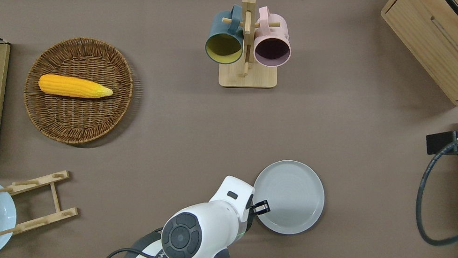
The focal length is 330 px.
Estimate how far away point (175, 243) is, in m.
0.492
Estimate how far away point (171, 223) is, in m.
0.505
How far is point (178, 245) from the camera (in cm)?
48.9
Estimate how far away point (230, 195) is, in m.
0.631
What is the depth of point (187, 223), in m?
0.497
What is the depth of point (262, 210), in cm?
73.8
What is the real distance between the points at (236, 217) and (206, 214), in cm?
9.6
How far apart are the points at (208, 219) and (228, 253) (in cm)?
9.0
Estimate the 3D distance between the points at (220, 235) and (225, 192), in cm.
11.7
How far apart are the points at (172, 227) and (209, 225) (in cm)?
5.7
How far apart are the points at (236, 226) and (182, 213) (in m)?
0.124
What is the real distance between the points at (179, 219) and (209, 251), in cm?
7.0
